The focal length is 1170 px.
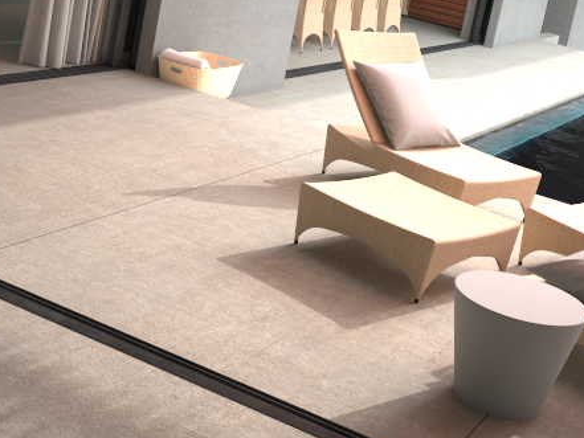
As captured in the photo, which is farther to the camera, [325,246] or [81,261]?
[325,246]

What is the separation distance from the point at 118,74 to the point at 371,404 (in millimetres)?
4729

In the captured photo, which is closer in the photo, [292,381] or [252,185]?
[292,381]

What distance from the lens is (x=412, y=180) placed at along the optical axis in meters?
5.83

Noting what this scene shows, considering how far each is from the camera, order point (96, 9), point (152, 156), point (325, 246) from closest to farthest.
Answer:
point (325, 246), point (152, 156), point (96, 9)

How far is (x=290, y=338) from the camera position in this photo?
14.6ft

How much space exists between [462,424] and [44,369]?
4.61ft

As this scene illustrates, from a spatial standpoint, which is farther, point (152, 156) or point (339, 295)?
point (152, 156)

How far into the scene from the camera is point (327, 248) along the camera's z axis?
552 cm

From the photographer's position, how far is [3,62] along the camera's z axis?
780 cm

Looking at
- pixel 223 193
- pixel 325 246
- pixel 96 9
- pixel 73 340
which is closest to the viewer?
pixel 73 340

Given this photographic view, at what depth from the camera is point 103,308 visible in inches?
172

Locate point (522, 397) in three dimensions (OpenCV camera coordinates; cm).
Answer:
(79, 61, 411)

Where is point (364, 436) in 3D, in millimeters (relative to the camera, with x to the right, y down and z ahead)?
(229, 679, 3783)

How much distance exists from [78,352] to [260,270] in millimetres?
1273

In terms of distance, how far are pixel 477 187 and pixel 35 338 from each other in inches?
113

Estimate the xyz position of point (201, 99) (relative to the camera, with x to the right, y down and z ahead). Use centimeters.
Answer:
(-62, -82, 797)

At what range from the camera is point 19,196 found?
537cm

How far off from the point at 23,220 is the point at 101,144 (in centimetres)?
142

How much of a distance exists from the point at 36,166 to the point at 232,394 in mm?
2406

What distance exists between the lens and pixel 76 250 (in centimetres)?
487

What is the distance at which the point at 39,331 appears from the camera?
4040mm

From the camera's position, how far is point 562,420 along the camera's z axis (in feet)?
13.9
